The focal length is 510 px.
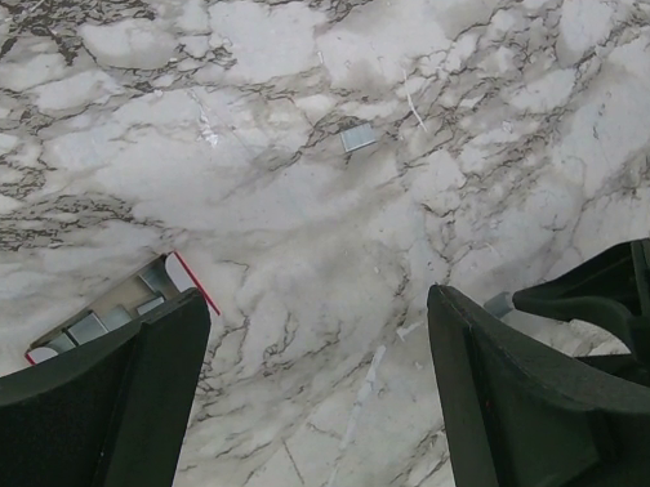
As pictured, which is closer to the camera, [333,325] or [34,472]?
[34,472]

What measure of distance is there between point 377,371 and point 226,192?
0.139 meters

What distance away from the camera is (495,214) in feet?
1.122

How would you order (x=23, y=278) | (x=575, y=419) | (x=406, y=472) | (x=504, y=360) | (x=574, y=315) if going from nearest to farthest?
(x=575, y=419) → (x=504, y=360) → (x=23, y=278) → (x=574, y=315) → (x=406, y=472)

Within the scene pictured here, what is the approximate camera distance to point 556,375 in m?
0.080

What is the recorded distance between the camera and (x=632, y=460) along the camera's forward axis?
0.051 meters

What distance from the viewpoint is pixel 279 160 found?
0.266 meters

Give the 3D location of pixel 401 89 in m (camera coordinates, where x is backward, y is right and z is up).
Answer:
(-0.301, 0.046, 0.093)

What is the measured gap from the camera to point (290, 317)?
0.274 metres

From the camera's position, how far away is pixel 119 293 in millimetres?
232

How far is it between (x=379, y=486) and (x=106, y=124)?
25.3cm

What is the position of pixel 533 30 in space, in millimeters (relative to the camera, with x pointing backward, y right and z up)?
(-351, 149, 152)

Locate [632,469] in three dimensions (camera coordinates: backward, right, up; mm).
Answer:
(-52, 32, -24)

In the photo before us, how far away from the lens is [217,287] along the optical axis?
25.4cm

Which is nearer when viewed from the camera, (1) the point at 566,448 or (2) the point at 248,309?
(1) the point at 566,448

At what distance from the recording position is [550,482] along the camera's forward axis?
66 millimetres

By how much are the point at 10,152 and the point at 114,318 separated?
0.267 ft

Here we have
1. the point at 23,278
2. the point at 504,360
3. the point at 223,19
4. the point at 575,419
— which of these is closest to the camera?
the point at 575,419

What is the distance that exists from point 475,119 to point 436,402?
0.613 ft

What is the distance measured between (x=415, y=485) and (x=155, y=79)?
281 millimetres

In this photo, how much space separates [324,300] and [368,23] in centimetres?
16.0

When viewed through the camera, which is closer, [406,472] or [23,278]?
[23,278]

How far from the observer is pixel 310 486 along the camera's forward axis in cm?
28.5
